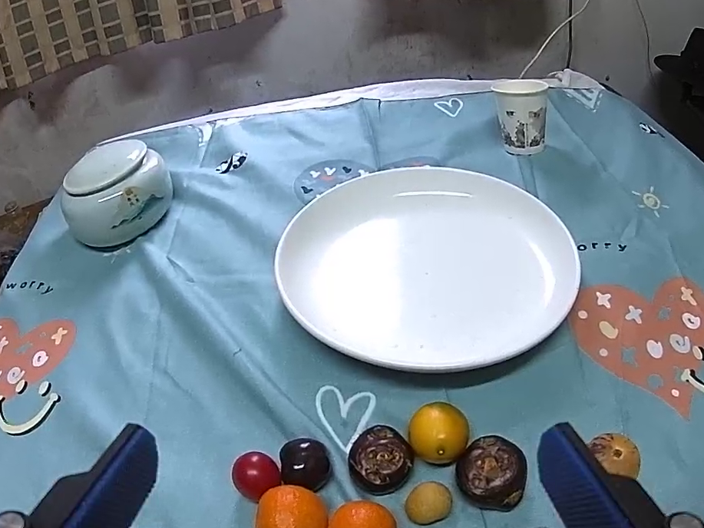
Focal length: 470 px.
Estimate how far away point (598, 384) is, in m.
0.304
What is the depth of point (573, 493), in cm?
8.9
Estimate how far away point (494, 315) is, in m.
0.358
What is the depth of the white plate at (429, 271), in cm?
38.7
